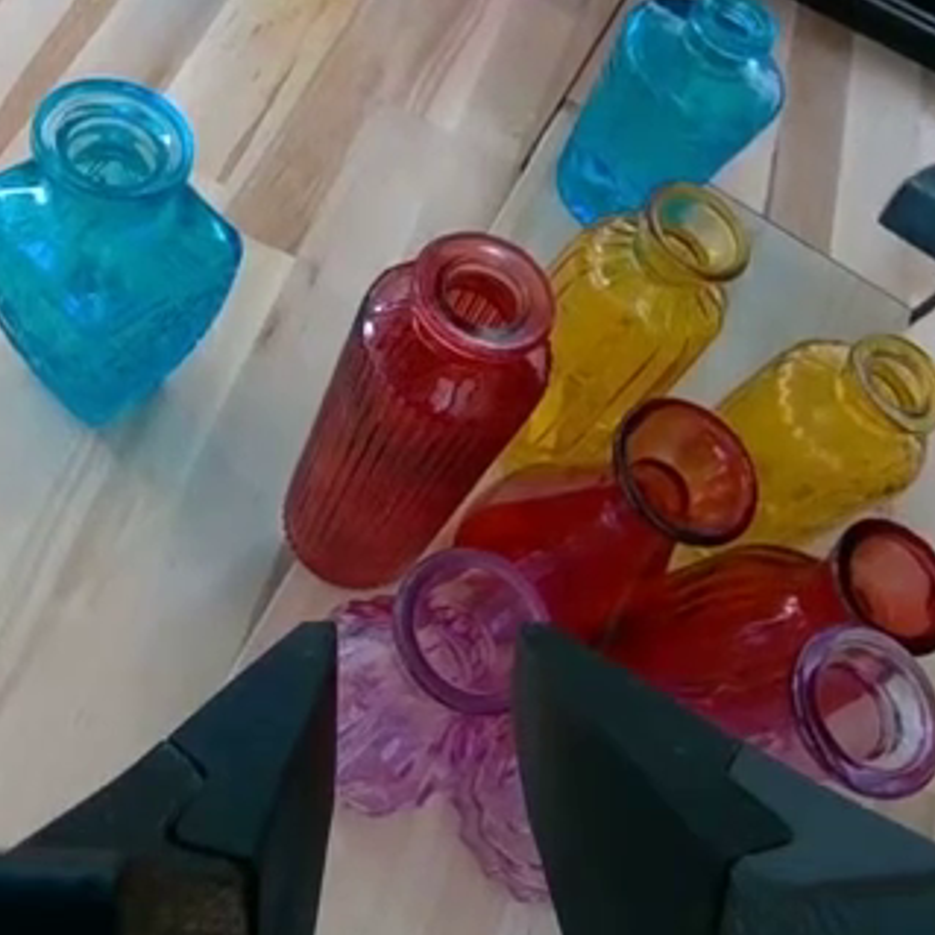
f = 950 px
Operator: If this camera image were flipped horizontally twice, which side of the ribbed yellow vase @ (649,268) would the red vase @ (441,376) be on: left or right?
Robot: Left.
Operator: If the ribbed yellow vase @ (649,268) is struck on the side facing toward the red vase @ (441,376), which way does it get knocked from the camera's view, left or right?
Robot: Right.
